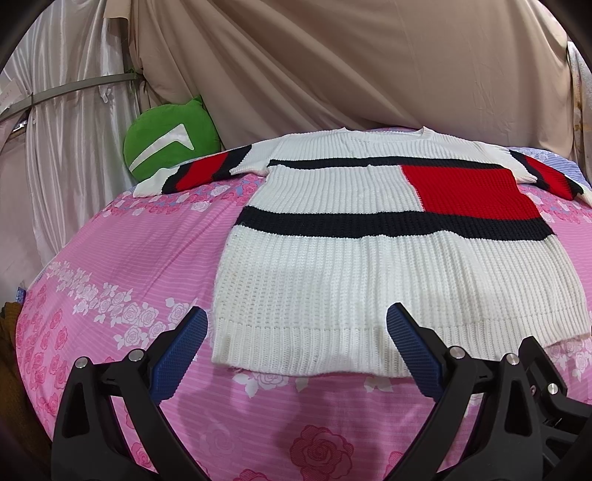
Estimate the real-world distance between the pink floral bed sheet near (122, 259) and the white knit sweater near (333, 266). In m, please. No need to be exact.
0.29 meters
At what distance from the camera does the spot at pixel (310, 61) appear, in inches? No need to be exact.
17 inches
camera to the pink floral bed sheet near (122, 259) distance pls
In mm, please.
258 millimeters
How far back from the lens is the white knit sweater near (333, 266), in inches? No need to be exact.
8 inches
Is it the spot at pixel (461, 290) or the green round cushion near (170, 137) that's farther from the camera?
the green round cushion near (170, 137)
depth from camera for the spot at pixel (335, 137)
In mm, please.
443 millimeters
